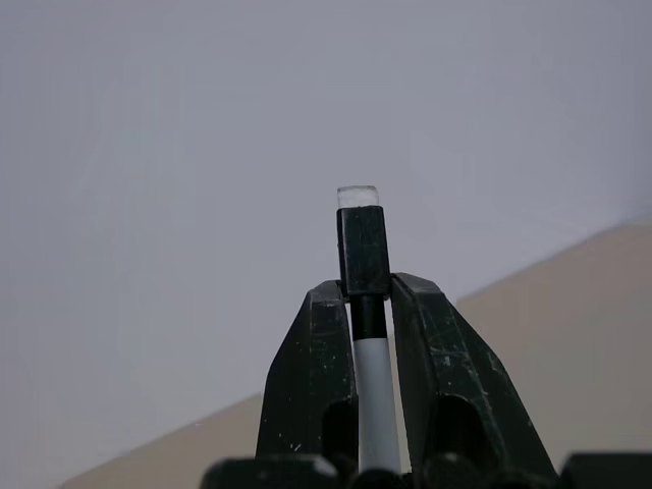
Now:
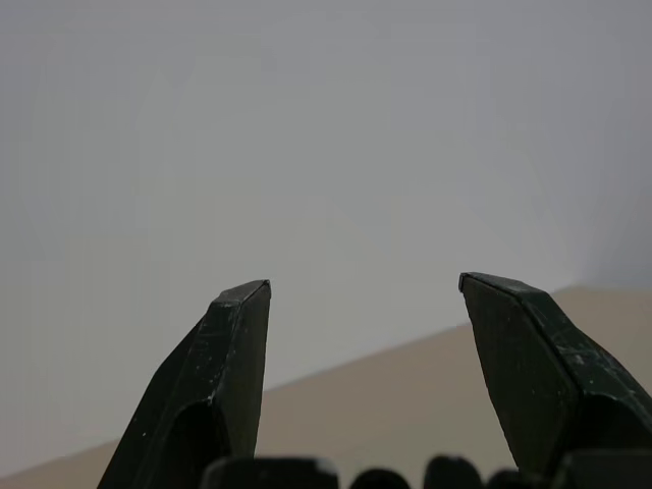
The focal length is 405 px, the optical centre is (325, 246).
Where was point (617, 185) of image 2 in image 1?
out of view
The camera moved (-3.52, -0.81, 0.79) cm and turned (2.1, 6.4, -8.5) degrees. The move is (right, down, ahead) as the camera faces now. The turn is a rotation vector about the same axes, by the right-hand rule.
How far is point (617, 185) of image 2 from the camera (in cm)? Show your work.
In image 1: out of view, so can't triangulate
Estimated depth: about 83.1 cm
